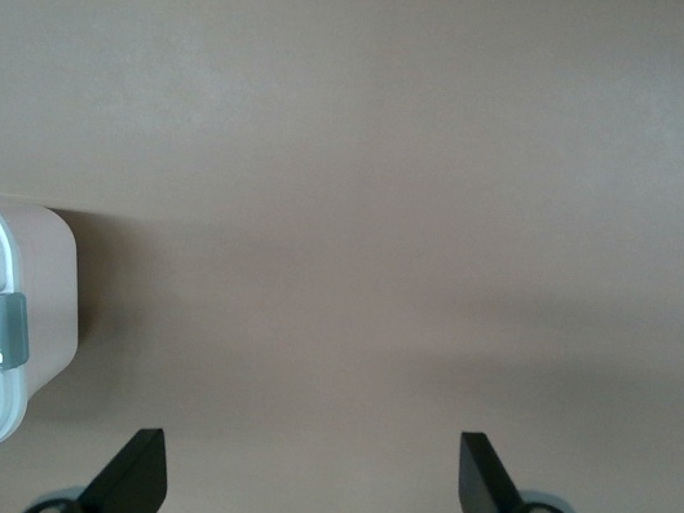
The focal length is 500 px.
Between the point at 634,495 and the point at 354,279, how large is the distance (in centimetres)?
42.0

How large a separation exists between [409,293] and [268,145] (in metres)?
0.22

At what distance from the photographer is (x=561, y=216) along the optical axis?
0.53 m

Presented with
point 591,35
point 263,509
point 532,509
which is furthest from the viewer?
point 263,509

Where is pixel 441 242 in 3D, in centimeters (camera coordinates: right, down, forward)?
(10.9, -1.5, 54.5)

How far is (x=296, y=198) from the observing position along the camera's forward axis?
1.795ft

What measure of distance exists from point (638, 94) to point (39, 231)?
0.62 meters

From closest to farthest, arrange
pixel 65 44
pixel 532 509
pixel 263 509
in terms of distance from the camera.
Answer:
pixel 532 509 < pixel 65 44 < pixel 263 509

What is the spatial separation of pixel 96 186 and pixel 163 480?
470mm

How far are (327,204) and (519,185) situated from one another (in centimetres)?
20.6

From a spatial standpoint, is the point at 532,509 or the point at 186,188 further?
the point at 186,188

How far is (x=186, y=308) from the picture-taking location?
22.65 inches

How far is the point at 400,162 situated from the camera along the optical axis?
1.751 feet

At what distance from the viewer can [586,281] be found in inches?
21.31

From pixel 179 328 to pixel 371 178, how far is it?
0.28m

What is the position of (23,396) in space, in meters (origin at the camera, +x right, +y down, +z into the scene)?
(-0.284, 0.125, 0.447)

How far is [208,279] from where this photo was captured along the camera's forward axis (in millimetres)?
568

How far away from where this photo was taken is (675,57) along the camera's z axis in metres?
0.50

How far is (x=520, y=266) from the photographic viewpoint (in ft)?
1.78

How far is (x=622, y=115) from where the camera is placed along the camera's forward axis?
20.15 inches

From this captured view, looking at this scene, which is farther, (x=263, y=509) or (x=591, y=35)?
(x=263, y=509)

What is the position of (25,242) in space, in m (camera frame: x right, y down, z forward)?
(-0.290, -0.013, 0.460)

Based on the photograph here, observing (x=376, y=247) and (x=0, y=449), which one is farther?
(x=0, y=449)
